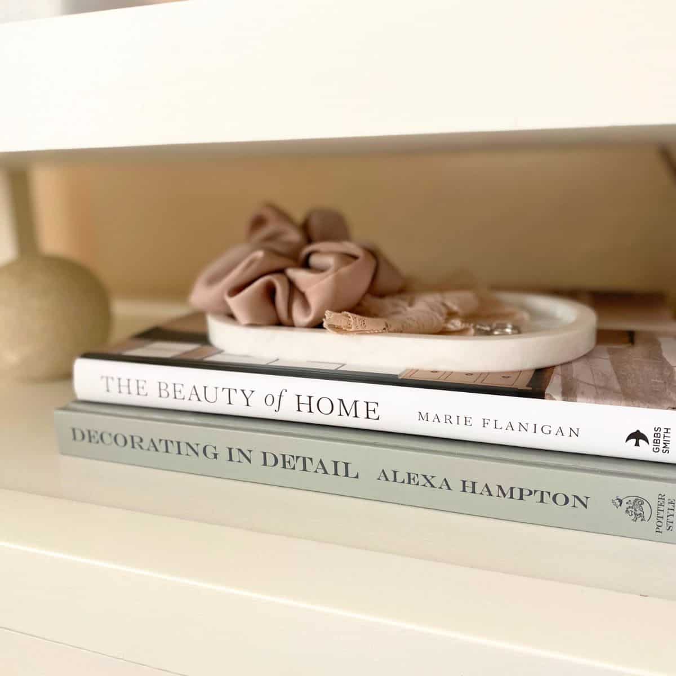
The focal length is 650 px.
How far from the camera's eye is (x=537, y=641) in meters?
0.27

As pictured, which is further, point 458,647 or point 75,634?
point 75,634

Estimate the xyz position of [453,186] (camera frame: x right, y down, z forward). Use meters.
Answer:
(0.15, -0.20, 0.87)

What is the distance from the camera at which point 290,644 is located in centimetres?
31

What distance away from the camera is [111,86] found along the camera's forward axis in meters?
0.37

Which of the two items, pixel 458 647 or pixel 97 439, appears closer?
pixel 458 647

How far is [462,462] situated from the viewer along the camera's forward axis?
365 millimetres

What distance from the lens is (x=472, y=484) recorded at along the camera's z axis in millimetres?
369

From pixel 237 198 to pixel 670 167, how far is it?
570 millimetres

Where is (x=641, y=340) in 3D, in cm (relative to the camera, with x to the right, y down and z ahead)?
(21, 0, 45)

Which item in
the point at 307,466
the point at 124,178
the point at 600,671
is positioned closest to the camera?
the point at 600,671

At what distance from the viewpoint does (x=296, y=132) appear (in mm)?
354

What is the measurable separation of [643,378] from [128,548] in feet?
0.99

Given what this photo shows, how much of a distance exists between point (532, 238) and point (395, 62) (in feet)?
1.88

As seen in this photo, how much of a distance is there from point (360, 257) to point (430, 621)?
25 centimetres

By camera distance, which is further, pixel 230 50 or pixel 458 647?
pixel 230 50

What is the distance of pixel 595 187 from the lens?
82 cm

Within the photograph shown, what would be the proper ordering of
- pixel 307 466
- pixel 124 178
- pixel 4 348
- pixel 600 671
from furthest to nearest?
pixel 124 178, pixel 4 348, pixel 307 466, pixel 600 671

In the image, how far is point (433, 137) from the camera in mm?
429

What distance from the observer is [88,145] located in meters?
0.39

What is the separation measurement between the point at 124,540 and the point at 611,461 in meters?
0.27

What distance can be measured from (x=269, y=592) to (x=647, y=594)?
6.9 inches

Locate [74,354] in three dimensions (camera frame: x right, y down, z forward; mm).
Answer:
(-246, 15, 608)
